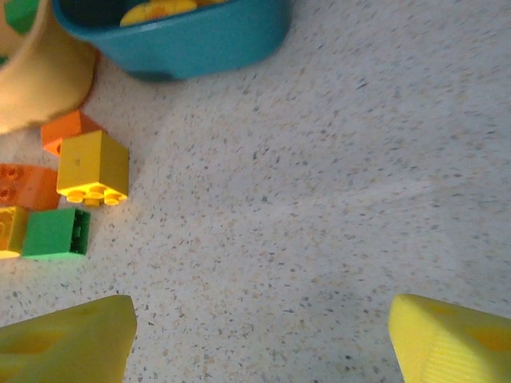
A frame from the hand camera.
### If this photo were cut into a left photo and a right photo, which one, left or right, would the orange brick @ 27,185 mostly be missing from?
right

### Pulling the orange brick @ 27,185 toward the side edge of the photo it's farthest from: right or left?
right

